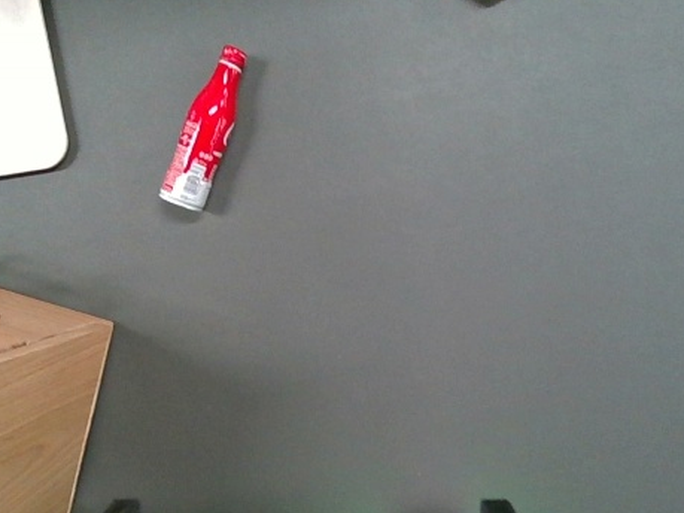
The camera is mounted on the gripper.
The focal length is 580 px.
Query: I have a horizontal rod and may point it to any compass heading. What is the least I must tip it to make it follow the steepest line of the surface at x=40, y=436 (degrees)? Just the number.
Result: 89
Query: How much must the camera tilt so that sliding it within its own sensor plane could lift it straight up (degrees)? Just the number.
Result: 88
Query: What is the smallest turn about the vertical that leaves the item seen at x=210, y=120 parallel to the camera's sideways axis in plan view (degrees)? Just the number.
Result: 70
